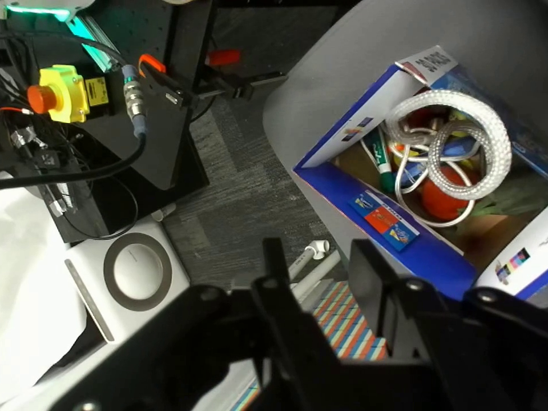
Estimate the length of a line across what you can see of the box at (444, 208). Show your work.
True span ≈ 19.8 cm
Edge pixels: (398, 260), (523, 123)
Apparent span = √((523 - 398)² + (260 - 123)²) = 185 px
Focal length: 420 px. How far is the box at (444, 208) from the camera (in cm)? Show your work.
Depth = focal length × true span / apparent span = 420 × 19.8 / 185 = 45.0 cm
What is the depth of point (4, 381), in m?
1.570
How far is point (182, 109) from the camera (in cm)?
51.5
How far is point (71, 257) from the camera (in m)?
1.567
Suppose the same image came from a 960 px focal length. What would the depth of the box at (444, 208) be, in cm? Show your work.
Depth = focal length × true span / apparent span = 960 × 19.8 / 185 = 102.7 cm
